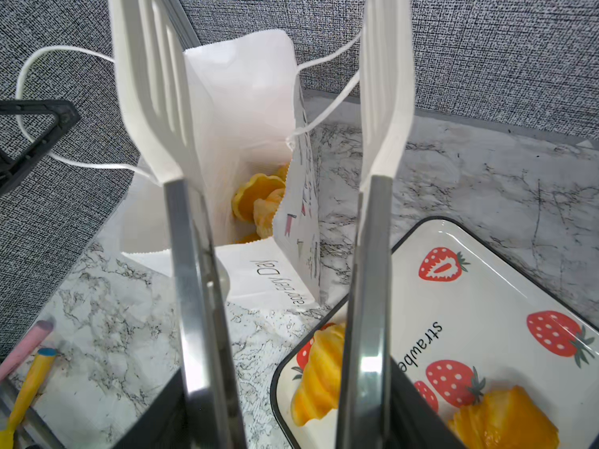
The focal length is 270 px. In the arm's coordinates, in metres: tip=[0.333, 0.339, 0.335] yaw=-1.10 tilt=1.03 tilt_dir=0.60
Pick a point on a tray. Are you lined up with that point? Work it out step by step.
Tray: at (502, 286)
Going straight down, the gripper lands at: (338, 368)
Offset right in the image ≈ 0.223 m
Offset up in the image ≈ 0.086 m
Image right, in the arm's axes = (cos(yaw), sin(yaw)) = (cos(-1.10), sin(-1.10)) = (0.454, -0.891)
Image up, in the arm's axes = (-sin(yaw), cos(yaw)) = (0.891, 0.454)
Move = offset right * image right + offset up * image up = 0.223 * (0.454, -0.891) + 0.086 * (0.891, 0.454) = (0.178, -0.160) m
Target = tip + move = (0.333, 0.339) + (0.178, -0.160) = (0.511, 0.179) m
Length of the move = sqrt(0.178^2 + (-0.160)^2) = 0.239 m
Lined up (within 0.02 m)? 0.239 >= 0.02, so no
